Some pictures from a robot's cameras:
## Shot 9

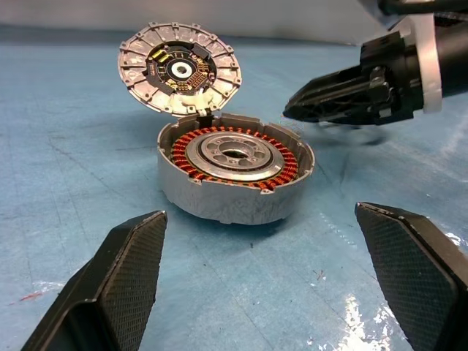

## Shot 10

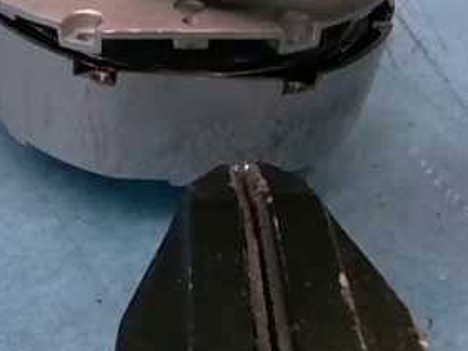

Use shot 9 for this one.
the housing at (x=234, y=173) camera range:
16 cm.
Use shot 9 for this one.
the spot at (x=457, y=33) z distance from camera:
17 cm.
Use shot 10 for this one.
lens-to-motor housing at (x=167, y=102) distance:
11 cm.
